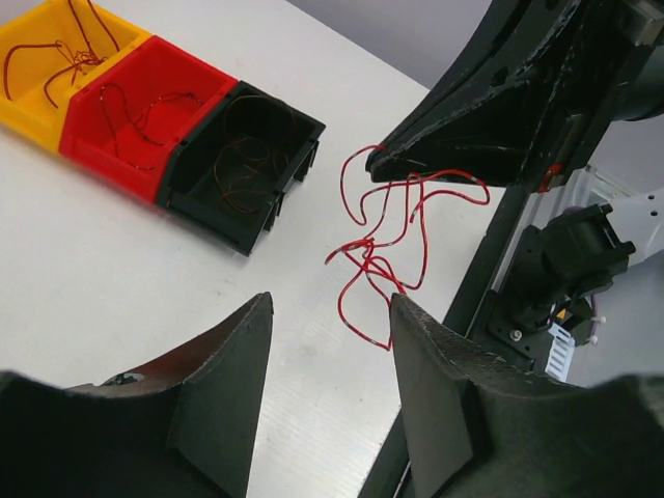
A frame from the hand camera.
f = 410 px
the black plastic bin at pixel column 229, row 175 L/R of the jaws	left
the black plastic bin depth value (cm)	51.2
